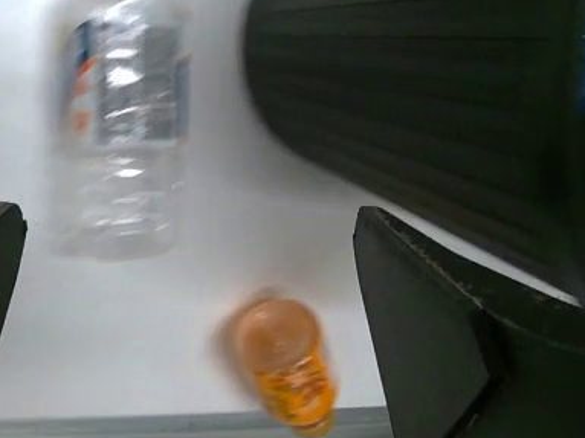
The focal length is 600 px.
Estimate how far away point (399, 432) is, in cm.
11.5
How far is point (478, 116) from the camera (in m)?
0.217
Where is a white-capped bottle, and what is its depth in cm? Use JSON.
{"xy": [124, 83], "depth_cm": 33.2}
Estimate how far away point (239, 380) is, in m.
0.478
